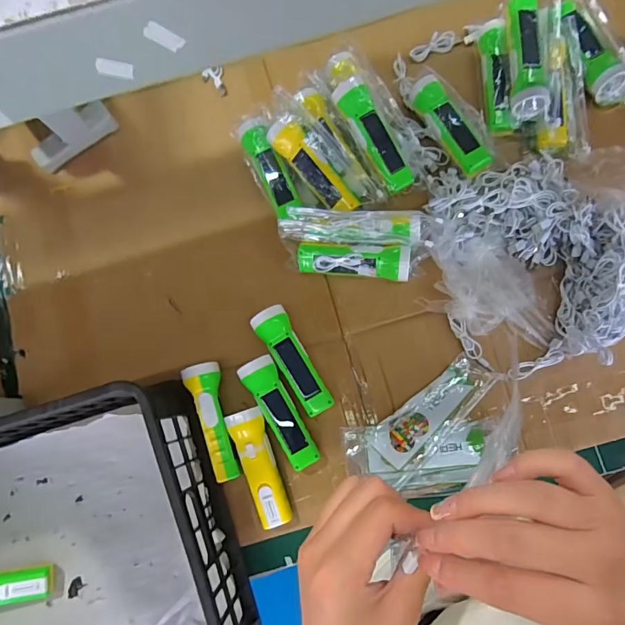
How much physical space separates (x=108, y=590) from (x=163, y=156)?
685mm

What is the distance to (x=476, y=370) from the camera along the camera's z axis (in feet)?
1.99

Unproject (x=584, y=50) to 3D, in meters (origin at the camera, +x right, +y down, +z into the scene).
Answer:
(0.432, -0.411, 0.679)

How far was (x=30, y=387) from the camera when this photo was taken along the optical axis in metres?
0.71

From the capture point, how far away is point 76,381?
2.323ft

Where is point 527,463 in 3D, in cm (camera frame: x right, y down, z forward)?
(10.4, 7.3, 19.1)

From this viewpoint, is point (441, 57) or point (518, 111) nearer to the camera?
point (518, 111)

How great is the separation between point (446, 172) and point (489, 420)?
38.9 centimetres

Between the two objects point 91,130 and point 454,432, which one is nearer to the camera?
point 454,432

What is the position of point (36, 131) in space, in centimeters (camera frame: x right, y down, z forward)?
(-45.3, -29.5, 80.4)

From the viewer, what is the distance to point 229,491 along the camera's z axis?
0.62 meters

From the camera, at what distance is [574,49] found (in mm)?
671

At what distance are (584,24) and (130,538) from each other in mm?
1035

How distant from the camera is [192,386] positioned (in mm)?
614

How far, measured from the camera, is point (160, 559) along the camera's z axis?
2.025 ft

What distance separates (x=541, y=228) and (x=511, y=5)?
1.150ft

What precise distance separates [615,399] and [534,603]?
0.54 m

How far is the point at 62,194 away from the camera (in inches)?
30.43

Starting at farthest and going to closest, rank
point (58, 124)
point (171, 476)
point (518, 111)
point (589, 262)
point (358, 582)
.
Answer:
point (58, 124) > point (518, 111) > point (589, 262) > point (171, 476) > point (358, 582)

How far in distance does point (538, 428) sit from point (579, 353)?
0.12 metres

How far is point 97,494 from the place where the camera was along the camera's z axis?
2.114 feet

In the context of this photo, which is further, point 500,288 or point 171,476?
point 500,288

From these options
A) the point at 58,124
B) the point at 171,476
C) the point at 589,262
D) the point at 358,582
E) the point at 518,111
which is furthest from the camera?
the point at 58,124
